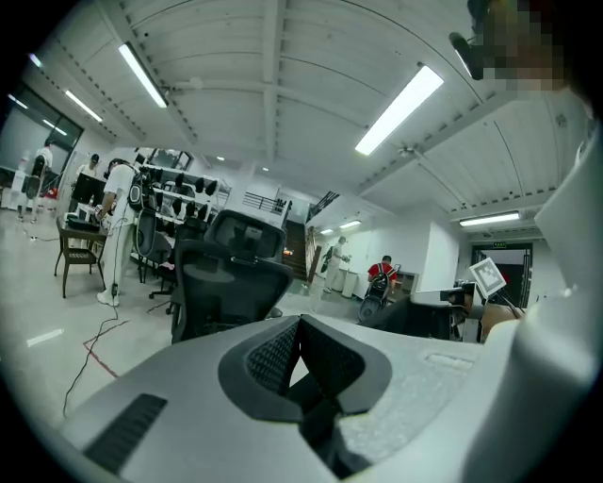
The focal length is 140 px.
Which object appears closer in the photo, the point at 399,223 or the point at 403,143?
the point at 403,143

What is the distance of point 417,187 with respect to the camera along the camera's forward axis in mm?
2206

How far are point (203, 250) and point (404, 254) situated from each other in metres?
3.569

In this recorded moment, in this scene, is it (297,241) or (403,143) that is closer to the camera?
(403,143)

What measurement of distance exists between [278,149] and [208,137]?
1618 mm

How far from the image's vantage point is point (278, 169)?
2.771m

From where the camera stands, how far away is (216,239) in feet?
1.702

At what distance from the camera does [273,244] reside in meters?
0.612

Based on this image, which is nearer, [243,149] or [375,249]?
[243,149]

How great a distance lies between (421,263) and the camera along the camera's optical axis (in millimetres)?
2312

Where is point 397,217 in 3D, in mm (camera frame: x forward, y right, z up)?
(3270, 2493, 658)

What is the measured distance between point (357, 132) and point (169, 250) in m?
3.065

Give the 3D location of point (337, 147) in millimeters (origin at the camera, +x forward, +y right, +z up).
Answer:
(2071, 609, 1577)

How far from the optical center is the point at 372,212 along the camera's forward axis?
4056 millimetres

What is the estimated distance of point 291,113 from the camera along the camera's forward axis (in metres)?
1.614

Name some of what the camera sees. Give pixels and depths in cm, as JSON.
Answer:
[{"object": "chair", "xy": [226, 273], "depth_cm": 53.5}]

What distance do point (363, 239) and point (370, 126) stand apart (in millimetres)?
3803

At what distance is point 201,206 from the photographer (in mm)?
1991
